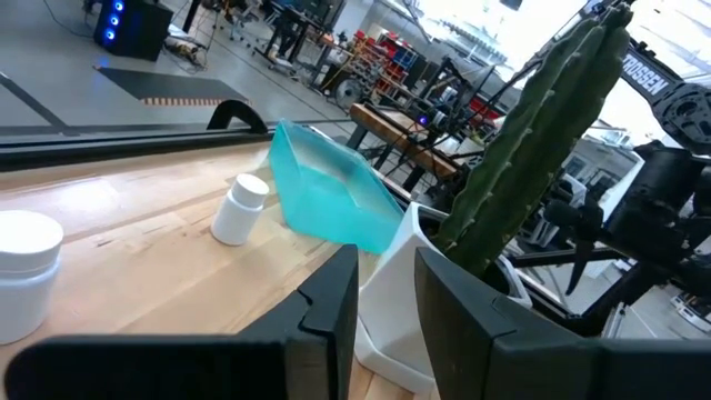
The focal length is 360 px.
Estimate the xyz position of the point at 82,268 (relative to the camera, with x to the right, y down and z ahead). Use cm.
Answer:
(-21.4, 5.1, 27.6)

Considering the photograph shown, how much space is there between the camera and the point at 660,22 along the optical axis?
4.28 m

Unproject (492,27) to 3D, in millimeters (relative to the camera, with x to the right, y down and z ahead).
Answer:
(1850, -2412, 4901)

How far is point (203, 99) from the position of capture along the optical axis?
3.34m

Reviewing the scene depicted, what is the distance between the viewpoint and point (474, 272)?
335 millimetres

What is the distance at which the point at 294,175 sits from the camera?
0.51 metres

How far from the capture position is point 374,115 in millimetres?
1957

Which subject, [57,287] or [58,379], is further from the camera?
[57,287]

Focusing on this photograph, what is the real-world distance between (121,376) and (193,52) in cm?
494.0

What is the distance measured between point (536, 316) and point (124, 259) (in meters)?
0.33

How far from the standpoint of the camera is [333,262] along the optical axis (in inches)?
3.58

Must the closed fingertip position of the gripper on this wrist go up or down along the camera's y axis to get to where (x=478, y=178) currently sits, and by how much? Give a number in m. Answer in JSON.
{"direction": "up", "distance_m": 0.042}

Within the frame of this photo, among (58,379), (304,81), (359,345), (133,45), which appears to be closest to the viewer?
(58,379)

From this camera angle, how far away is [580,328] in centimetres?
72.5

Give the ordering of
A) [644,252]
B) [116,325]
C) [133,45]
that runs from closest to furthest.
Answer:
[116,325] < [644,252] < [133,45]

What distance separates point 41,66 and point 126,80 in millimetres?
542

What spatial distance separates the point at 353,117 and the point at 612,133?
153.85 inches

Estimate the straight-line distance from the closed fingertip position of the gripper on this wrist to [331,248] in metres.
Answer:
0.40

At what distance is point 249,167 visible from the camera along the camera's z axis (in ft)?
1.91

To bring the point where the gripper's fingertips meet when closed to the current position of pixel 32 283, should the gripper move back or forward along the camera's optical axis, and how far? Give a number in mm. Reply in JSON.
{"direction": "forward", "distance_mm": 89}

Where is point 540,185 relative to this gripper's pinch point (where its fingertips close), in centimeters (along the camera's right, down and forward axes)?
(14.3, -3.4, 19.1)

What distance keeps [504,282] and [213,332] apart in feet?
0.90

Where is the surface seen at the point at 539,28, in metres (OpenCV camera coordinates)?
(2.388, -2.298, 4.689)

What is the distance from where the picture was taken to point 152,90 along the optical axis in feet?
9.43

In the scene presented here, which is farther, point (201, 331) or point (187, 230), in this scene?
point (187, 230)

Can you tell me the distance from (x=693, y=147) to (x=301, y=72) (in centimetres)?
608.0

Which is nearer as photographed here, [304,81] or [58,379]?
[58,379]
